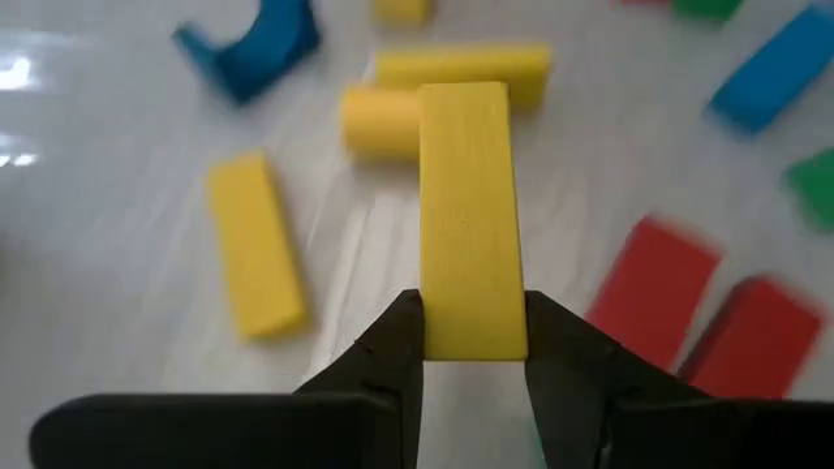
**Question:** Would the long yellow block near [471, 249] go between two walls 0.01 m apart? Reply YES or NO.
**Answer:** NO

